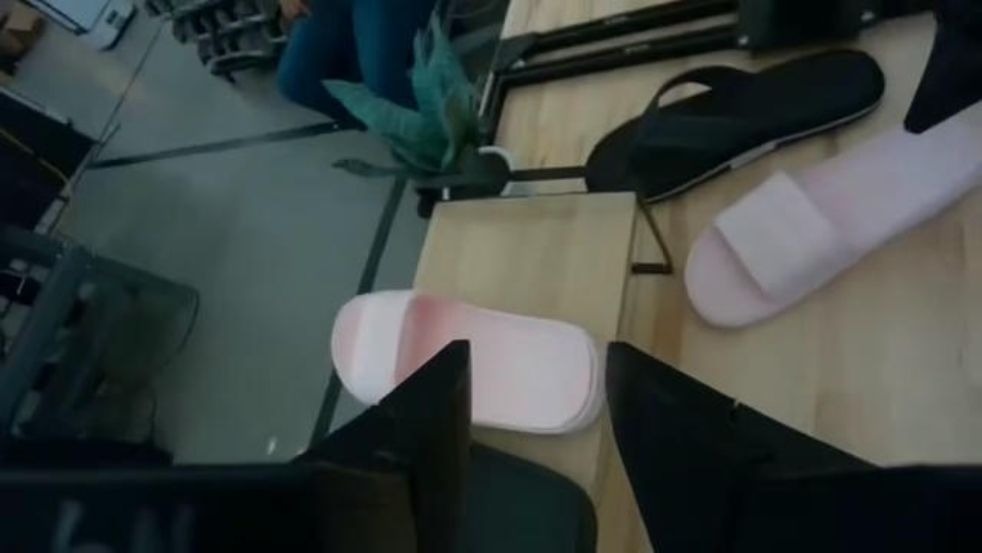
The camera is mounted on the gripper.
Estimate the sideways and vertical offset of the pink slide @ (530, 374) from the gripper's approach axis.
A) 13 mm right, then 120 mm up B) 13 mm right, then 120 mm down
B) 13 mm right, then 120 mm down
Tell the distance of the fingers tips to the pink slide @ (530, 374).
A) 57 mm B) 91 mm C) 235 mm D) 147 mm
C) 235 mm
